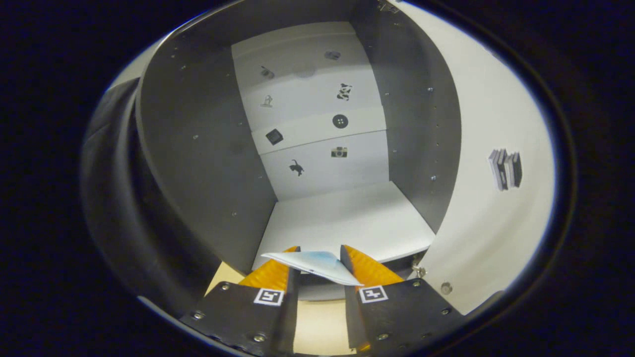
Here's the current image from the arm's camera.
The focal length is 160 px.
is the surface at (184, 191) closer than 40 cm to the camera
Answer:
Yes
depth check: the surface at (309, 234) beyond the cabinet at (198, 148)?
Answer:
Yes
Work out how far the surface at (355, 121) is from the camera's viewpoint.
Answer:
It's roughly 37.0 cm from the lens.
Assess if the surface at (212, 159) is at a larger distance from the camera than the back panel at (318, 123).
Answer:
No
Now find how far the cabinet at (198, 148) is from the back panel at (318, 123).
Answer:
About 27.8 cm.
